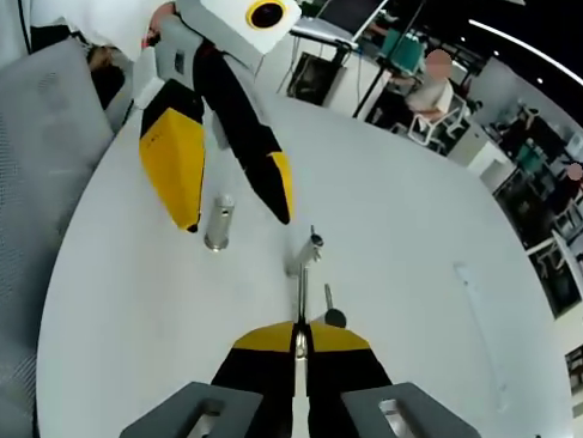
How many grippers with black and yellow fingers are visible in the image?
Two grippers with black and yellow fingers are visible.
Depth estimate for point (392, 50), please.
Somewhere near 141.4 cm.
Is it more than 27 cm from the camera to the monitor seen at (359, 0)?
yes
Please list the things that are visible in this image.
The image shows two black and yellow grippers, small metal objects on a white table, a grey mesh surface, and an office background with chairs, screens and people.
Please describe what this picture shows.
A gripper with yellow and black fingers holds a slender metal object above a white table, while a second similar gripper reaches in from the upper left and an office area appears in the background.
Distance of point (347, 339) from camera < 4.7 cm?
no
